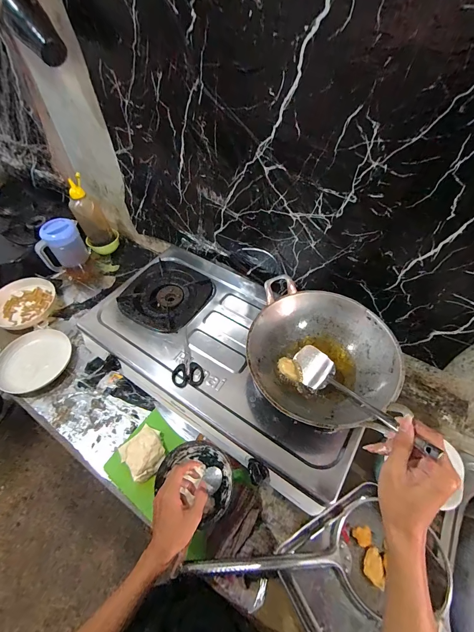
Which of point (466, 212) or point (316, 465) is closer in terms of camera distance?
point (466, 212)

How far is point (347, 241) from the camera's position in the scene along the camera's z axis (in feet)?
1.955

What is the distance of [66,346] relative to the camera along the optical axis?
2.583ft

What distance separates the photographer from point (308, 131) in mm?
496

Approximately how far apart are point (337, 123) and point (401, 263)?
277 mm

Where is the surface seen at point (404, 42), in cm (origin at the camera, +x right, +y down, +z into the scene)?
(21.1, -34.3, 36.2)

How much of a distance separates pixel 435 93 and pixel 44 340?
981mm

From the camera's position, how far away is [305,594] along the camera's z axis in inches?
20.10

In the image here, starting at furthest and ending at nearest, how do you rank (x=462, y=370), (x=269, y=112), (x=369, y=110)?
(x=462, y=370)
(x=269, y=112)
(x=369, y=110)

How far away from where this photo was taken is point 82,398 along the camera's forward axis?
722mm

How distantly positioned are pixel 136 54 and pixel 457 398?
3.411 ft

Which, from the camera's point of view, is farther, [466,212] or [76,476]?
[76,476]

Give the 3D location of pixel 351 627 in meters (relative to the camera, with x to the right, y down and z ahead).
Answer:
(0.189, 0.515, 0.477)

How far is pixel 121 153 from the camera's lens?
0.792 meters

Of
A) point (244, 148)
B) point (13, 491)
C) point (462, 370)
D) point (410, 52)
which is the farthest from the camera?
point (13, 491)

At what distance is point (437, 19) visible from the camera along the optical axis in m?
0.335

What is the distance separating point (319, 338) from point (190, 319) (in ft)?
1.043

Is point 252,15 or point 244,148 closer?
point 252,15

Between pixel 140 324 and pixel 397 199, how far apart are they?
60.8cm

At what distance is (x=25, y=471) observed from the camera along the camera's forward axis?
1.257 m

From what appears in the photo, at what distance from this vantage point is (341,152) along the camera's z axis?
0.488 m

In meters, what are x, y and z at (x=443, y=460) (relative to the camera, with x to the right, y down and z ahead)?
(0.216, 0.151, 0.302)

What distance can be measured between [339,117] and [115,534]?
1.509 metres
